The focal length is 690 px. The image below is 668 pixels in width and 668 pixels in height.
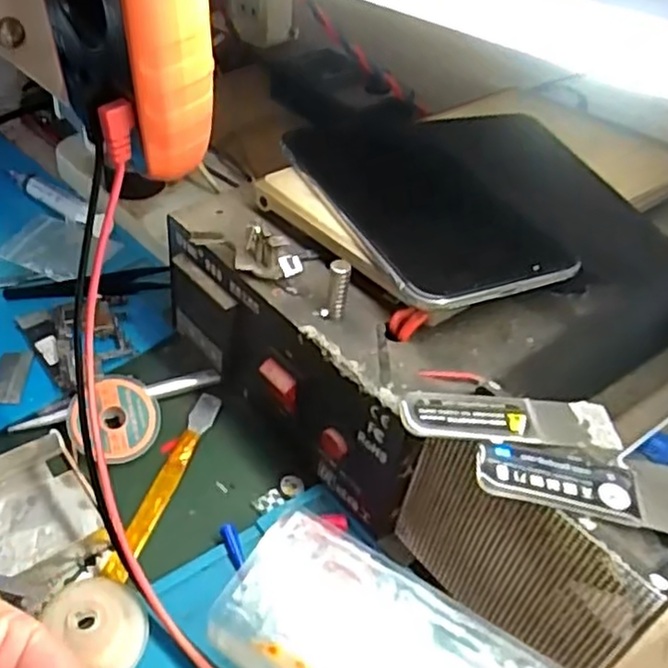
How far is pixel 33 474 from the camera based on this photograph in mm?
315

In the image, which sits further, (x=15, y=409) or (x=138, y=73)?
(x=15, y=409)

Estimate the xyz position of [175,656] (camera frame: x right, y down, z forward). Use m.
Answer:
(-0.063, 0.124, 0.268)

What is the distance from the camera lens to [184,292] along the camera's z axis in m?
0.339

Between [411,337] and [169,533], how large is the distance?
0.446ft

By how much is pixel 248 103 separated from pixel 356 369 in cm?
33.5

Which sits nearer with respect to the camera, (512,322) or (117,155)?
(117,155)

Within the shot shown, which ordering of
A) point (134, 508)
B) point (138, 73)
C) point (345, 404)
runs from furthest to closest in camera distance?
1. point (134, 508)
2. point (345, 404)
3. point (138, 73)

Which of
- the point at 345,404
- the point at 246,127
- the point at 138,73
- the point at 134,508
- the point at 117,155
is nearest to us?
the point at 138,73

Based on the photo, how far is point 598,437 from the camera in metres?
0.261

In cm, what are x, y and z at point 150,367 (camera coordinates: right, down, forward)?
(-10.5, 1.9, 38.1)

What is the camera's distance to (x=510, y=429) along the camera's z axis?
25.4 centimetres

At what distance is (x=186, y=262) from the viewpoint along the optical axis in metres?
0.332

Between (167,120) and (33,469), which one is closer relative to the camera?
(167,120)

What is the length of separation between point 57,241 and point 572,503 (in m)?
0.348

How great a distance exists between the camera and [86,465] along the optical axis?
320 mm

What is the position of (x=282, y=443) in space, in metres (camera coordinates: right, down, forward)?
(-0.028, 0.053, 0.346)

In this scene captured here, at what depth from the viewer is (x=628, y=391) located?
15.69 inches

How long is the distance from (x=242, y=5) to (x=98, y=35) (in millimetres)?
481

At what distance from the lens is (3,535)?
0.291m

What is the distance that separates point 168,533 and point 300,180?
17.4cm

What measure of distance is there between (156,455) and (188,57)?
0.190 meters

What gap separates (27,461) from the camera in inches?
12.28
